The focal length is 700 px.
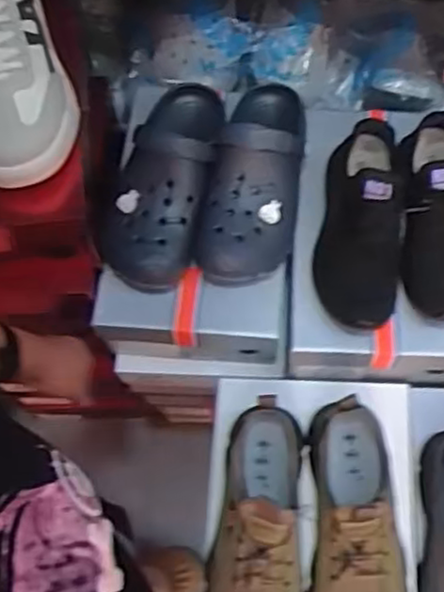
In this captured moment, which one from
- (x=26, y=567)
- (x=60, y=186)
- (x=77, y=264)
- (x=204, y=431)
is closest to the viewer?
(x=26, y=567)

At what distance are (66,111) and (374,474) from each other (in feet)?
1.595

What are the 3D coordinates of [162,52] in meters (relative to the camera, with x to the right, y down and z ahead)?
(-0.079, -0.327, 0.940)

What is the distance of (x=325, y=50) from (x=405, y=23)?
14.5 cm

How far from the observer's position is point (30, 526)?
29.6 centimetres

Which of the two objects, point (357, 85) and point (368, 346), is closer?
point (368, 346)

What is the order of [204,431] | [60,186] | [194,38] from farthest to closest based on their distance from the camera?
[204,431]
[194,38]
[60,186]

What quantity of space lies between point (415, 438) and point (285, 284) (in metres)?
0.243

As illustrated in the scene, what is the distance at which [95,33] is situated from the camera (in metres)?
0.997

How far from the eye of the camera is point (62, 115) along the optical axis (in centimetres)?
66.6

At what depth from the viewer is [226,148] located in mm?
750

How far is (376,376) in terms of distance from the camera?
0.817m

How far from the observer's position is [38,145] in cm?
64.0

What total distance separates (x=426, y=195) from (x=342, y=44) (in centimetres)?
37.0

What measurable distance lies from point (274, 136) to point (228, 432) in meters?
0.344

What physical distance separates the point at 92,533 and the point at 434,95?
826 mm

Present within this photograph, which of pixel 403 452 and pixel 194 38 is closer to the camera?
pixel 403 452

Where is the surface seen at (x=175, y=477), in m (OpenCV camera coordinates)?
(-0.085, 0.338, 1.333)

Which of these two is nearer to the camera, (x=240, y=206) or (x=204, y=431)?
(x=240, y=206)

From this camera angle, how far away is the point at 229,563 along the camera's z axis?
0.700 m

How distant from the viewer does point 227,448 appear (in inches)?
31.83

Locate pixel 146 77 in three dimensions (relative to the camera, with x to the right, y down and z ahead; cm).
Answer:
(-10.0, -29.3, 94.1)

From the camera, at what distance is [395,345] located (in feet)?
2.453
